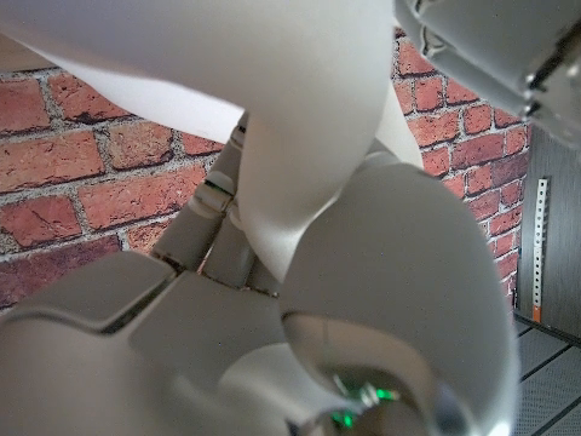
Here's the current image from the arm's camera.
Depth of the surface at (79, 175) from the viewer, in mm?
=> 371 mm
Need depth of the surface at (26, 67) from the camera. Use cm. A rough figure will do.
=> 33 cm
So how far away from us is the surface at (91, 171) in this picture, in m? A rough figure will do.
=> 0.38 m
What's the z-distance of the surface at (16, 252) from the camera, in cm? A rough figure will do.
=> 36 cm
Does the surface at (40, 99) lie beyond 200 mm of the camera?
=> yep
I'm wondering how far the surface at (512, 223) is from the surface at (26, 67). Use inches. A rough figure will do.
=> 42 in
